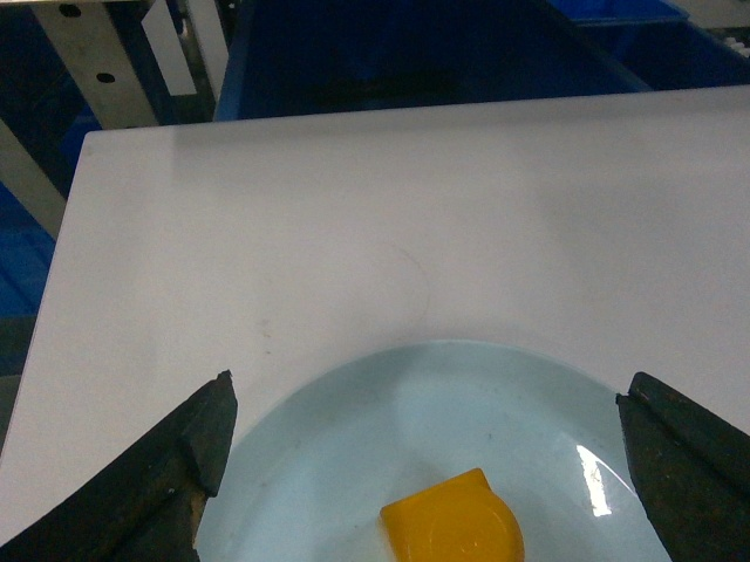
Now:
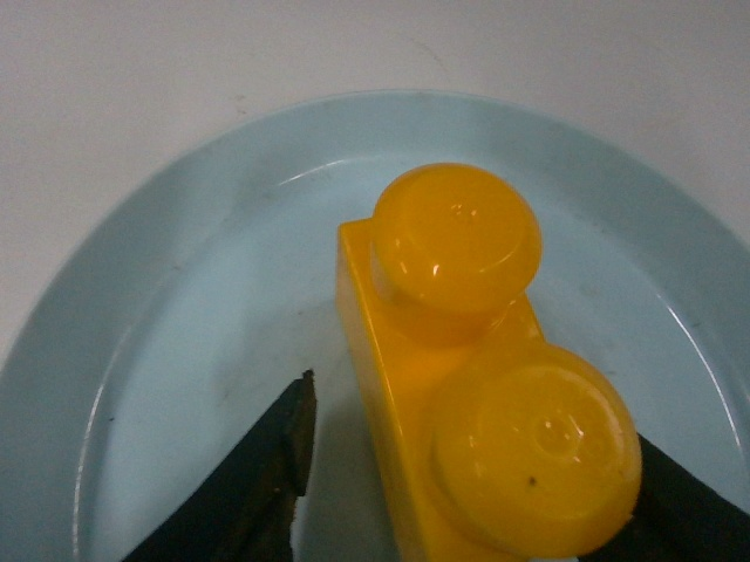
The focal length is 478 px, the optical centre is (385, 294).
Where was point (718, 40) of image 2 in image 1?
[638, 209]
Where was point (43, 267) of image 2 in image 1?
hidden
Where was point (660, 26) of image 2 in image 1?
[590, 201]
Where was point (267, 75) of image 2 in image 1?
[277, 300]
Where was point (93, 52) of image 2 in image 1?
[141, 296]
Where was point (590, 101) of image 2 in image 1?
[537, 284]
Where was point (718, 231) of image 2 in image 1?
hidden
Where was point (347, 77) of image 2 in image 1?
[340, 292]
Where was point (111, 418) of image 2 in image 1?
out of view
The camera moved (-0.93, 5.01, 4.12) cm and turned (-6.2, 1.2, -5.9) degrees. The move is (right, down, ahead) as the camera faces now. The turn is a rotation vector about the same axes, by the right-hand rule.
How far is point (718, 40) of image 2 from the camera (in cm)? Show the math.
Match in image 1: (638, 209)
Lens distortion: small
Corrected for the turn = (638, 209) rotated by (6.2, -1.2, 5.9) degrees = (641, 182)
Shift in y = 182 − 40 = 142 px
Pixels from centre = 182 − 294 = -112 px
Depth = (focal length × move down − pixels from centre × move ahead) / shift = (478 × 5.01 − (-112) × 4.12) / 142 = (2394.78 − (-461.44)) / 142 = 2856.22 / 142 = 20.1 cm
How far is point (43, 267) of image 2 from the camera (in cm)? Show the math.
Match in image 1: hidden, so can't triangulate
Depth ≈ 12.3 cm
